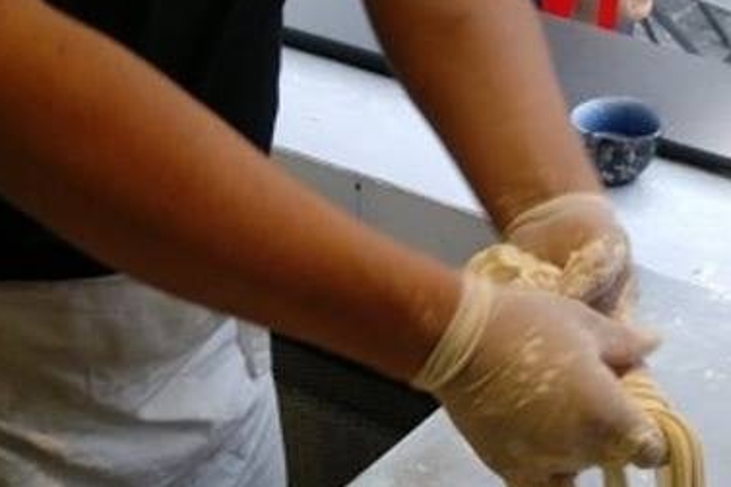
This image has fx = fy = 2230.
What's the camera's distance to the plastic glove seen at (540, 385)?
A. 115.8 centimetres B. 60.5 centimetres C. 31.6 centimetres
A. 115.8 centimetres
